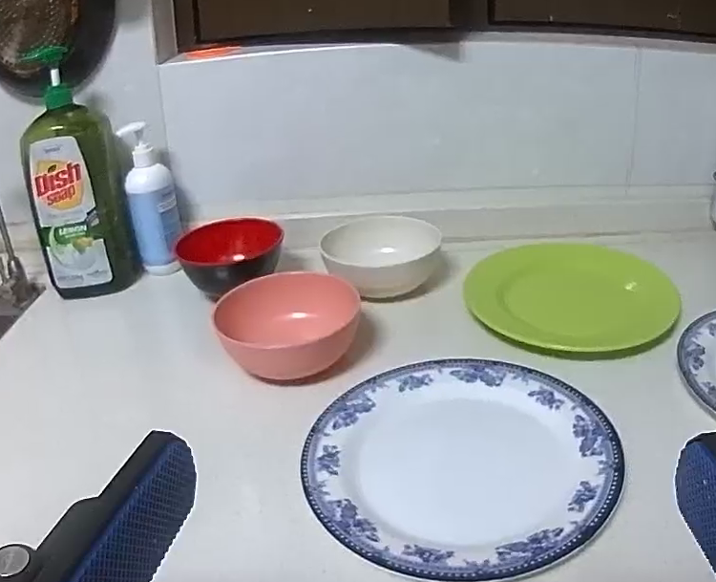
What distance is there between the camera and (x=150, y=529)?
0.095 meters

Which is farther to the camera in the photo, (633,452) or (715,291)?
(715,291)

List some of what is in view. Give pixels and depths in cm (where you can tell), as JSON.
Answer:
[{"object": "white bench", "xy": [199, 521]}, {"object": "white pump bottle", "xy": [153, 201], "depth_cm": 66.3}, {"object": "large blue-rimmed plate", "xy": [463, 468], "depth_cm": 38.9}]

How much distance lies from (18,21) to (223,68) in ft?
0.919

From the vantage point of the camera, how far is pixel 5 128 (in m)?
0.694

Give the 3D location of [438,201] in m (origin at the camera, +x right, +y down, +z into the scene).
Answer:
(0.099, -0.111, 0.719)

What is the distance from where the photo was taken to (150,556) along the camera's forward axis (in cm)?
9.4

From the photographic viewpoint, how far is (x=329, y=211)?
0.732 meters

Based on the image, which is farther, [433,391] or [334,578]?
[433,391]

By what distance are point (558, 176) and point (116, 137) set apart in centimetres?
55.3

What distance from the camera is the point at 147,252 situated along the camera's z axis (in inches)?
27.44

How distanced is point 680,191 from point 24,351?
2.734 ft

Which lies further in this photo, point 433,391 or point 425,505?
point 433,391

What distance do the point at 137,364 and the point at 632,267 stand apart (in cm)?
52.7

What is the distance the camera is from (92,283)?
661mm

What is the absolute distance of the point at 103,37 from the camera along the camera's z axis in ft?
2.067

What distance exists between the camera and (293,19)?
648mm

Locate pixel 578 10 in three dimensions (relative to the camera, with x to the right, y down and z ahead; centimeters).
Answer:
(27.7, -36.3, 66.0)
